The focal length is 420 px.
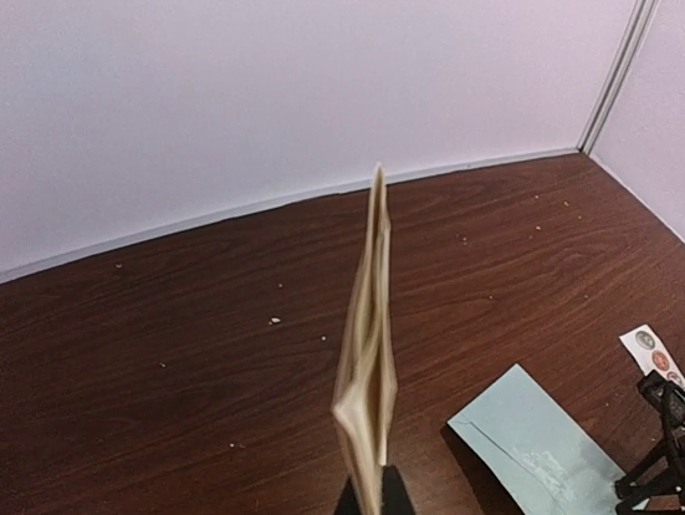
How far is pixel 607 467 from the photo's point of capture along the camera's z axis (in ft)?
1.09

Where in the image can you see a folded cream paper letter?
[371,367]

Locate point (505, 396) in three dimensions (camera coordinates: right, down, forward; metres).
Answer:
(0.166, 0.142, 0.391)

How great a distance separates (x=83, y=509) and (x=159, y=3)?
1.580ft

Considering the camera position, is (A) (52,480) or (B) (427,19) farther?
(B) (427,19)

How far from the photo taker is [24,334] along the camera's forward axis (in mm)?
385

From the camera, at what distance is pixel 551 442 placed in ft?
1.16

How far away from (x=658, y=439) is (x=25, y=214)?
0.80 m

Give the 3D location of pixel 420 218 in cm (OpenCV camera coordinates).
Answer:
(10.9, -5.5, 57.6)

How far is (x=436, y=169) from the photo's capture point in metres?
0.67

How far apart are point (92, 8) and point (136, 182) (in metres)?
0.22

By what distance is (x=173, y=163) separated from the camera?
18.98 inches

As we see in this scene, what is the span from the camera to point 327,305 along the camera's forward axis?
0.46 meters

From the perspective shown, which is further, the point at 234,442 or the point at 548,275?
the point at 548,275

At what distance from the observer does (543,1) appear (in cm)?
52.5

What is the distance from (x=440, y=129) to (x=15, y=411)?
0.69 meters

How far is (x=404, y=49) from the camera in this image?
50.8cm

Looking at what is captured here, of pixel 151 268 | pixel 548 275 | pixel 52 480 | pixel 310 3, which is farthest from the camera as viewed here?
pixel 548 275
